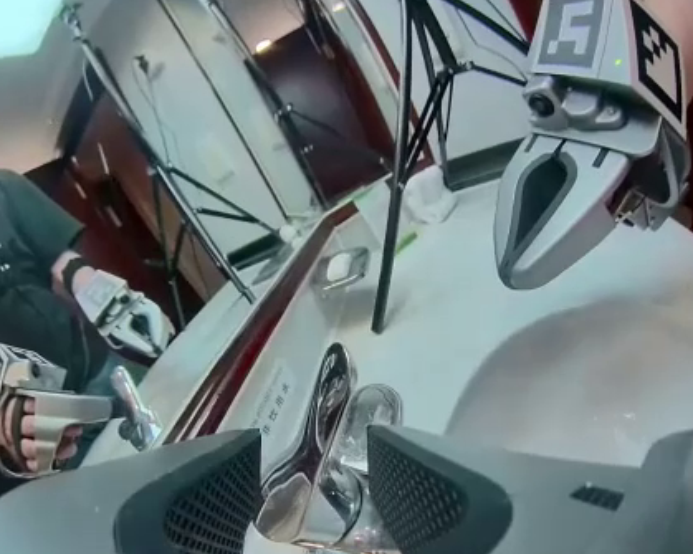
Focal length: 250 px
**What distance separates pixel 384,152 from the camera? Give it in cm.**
~71.2 cm

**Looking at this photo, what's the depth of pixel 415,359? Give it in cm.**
~27.8 cm

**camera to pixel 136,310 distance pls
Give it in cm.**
~34.8 cm

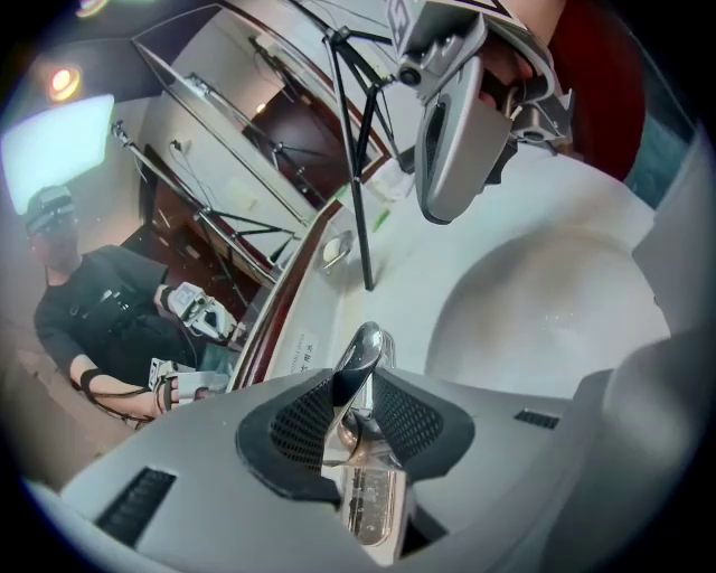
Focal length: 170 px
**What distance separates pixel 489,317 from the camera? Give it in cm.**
~16.1 cm

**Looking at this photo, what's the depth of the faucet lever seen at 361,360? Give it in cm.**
~10.9 cm

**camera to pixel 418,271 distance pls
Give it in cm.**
~27.1 cm

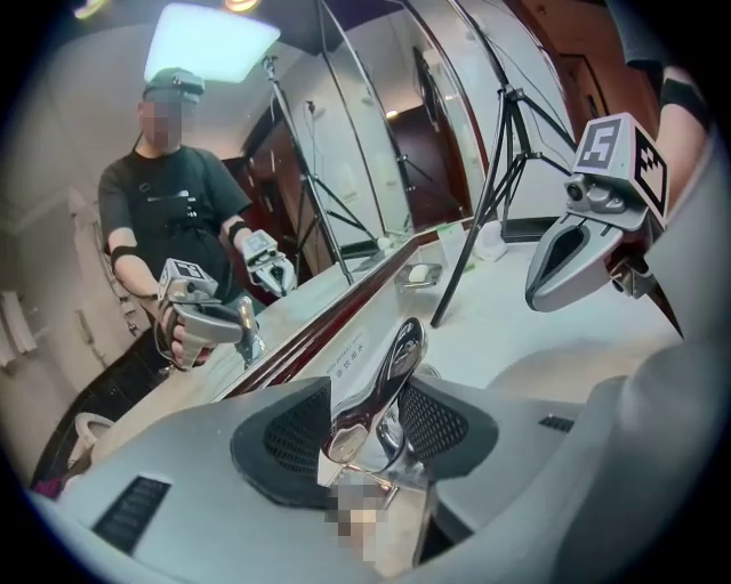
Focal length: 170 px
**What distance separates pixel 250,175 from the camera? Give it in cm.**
~120.1 cm

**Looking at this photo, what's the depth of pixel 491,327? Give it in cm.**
~25.7 cm

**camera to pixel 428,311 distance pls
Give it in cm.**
~35.7 cm

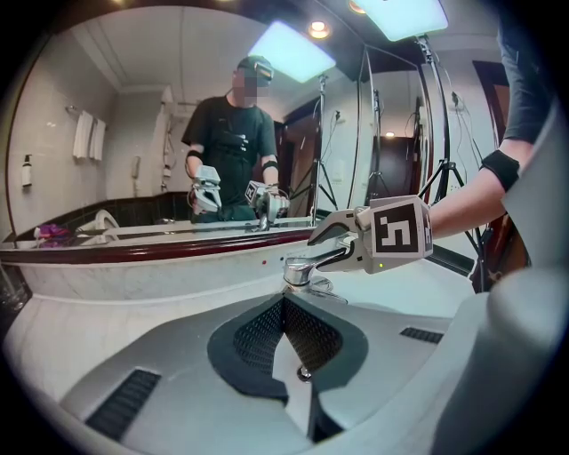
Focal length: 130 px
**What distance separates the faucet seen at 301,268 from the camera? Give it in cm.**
~24.0 cm

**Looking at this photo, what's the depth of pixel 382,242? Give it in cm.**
~13.1 cm

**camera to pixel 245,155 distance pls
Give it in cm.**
~73.2 cm

